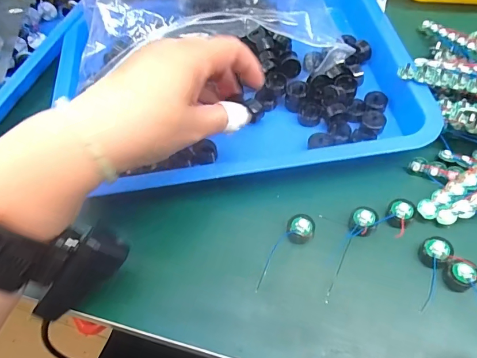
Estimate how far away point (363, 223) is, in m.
0.29
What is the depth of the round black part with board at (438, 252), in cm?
28.2
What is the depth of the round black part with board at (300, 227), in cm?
30.2
